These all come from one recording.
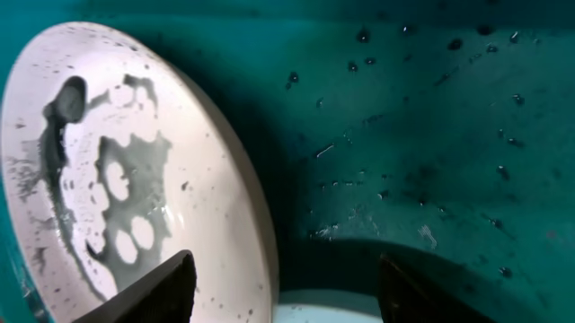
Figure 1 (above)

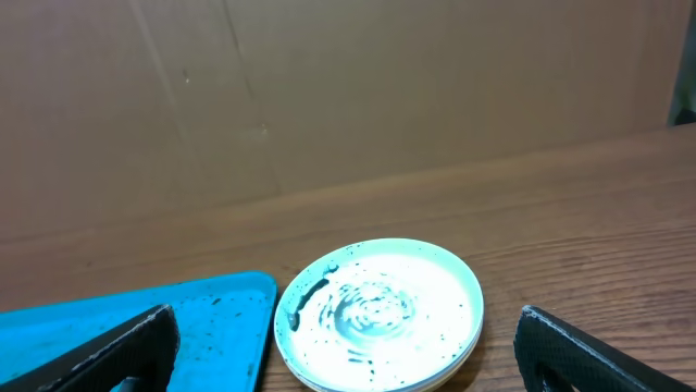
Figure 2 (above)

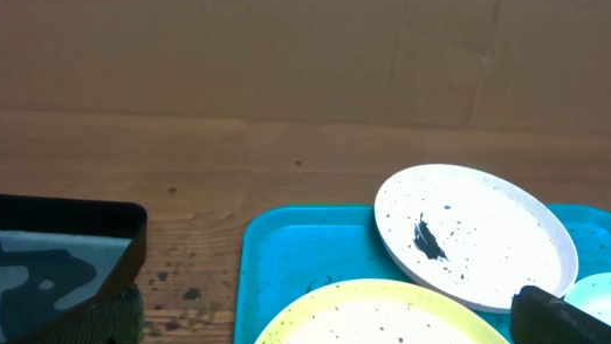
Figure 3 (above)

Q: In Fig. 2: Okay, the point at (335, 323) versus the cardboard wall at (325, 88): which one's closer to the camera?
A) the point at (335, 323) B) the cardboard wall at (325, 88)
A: A
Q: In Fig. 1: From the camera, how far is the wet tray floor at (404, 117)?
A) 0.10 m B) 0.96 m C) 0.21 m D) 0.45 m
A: A
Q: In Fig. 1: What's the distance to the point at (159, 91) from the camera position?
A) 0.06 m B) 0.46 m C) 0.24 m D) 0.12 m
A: D
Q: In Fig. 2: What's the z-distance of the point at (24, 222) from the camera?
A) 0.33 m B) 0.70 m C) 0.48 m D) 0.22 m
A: B
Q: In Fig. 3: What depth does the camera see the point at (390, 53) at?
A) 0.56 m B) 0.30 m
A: A
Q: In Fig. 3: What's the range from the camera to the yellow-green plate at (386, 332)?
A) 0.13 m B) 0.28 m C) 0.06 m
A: B
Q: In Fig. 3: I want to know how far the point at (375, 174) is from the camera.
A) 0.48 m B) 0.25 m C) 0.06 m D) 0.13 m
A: A
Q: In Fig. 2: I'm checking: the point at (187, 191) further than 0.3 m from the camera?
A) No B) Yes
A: B
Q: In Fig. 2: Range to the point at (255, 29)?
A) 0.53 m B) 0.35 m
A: A
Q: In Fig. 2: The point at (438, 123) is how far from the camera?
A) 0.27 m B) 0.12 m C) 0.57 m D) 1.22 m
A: C
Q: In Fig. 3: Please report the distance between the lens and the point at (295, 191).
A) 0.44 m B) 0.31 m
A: A
